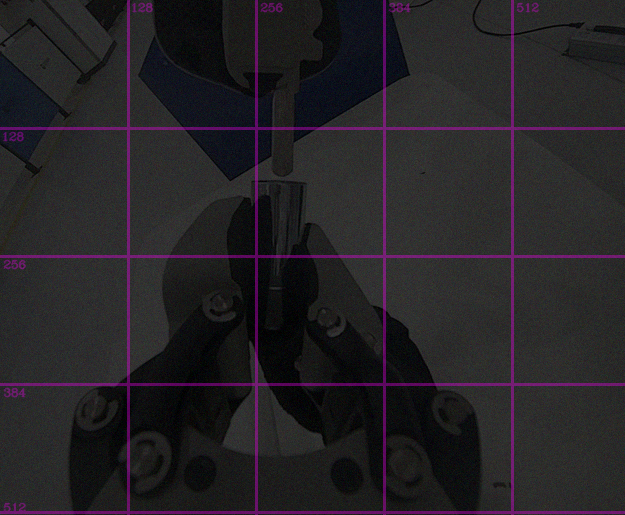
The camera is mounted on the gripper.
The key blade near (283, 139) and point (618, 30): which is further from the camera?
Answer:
Point (618, 30) is more distant.
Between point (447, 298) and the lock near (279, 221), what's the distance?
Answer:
Roughly 27.3 centimetres in a straight line.
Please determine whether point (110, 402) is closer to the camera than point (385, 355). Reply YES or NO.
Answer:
YES.
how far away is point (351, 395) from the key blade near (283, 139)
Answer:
Just about 8.6 centimetres.
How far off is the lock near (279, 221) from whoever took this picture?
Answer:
Around 11.2 centimetres.
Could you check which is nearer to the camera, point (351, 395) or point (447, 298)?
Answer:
Closer: point (351, 395)
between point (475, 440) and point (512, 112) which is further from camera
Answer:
Point (512, 112) is further.
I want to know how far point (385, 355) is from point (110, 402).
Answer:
Estimated: 6.5 centimetres.
